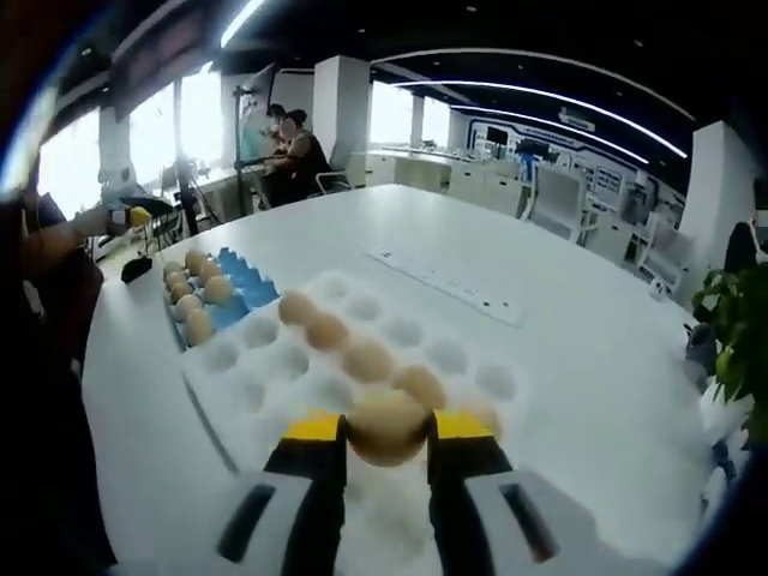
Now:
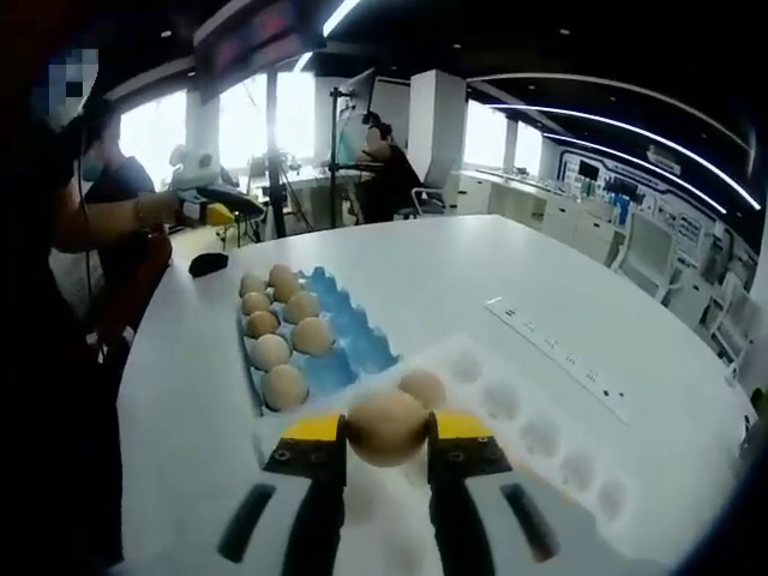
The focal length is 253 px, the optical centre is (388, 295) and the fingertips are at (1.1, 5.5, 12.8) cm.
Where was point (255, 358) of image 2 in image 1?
[177, 316]
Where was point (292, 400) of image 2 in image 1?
[204, 334]
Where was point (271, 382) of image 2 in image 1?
[189, 327]
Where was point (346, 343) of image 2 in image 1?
[243, 291]
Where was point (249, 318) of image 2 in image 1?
[171, 292]
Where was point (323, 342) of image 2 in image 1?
[226, 293]
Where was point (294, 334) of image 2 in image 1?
[205, 291]
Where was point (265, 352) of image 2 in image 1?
[184, 309]
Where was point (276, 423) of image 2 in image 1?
[198, 357]
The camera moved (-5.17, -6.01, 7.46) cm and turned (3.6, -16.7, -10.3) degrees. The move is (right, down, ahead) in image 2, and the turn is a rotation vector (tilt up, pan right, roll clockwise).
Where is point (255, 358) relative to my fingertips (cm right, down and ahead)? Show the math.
Same point in image 1: (177, 316)
Lens distortion: too large to triangulate
Depth: about 21.5 cm
Right of the camera: about -12.9 cm
Down from the camera: about 6.1 cm
From the fingertips = (right, down, depth) - fingertips = (-12.9, 6.1, 21.5) - (1.1, 5.5, 12.8) = (-14.0, 0.6, 8.7) cm
Is that point where the fingertips would close? no
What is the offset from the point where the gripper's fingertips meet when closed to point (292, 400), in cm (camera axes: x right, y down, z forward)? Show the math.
Same point in image 1: (204, 334)
Lens distortion: too large to triangulate
Depth: about 18.5 cm
Right of the camera: about -7.9 cm
Down from the camera: about 8.7 cm
From the fingertips = (right, down, depth) - fingertips = (-7.9, 8.7, 18.5) - (1.1, 5.5, 12.8) = (-9.0, 3.2, 5.7) cm
Is that point where the fingertips would close? no
